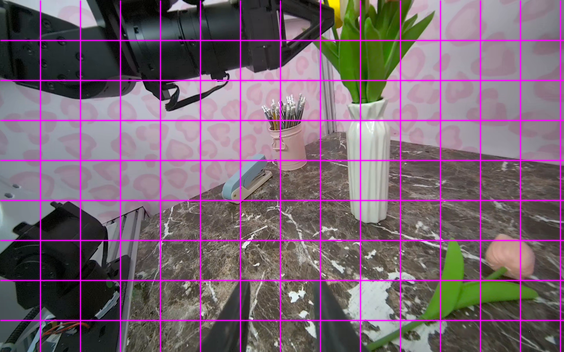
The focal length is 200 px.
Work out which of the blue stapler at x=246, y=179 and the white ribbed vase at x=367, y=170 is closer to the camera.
the white ribbed vase

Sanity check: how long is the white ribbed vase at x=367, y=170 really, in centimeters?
~17.8 cm

